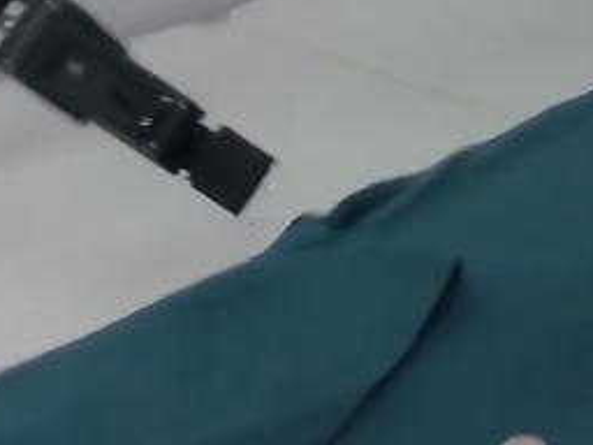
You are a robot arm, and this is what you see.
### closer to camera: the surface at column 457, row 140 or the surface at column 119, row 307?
The surface at column 119, row 307

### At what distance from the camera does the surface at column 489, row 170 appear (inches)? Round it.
Approximately 24 inches

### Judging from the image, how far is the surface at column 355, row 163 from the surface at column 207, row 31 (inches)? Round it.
Approximately 11 inches

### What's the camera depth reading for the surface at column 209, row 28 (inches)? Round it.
Approximately 36 inches

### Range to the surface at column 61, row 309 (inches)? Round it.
Approximately 23 inches

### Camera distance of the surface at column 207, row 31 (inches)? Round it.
Approximately 36 inches

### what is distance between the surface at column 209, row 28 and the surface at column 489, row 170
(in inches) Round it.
Approximately 14 inches

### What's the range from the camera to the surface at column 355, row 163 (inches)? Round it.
Approximately 26 inches

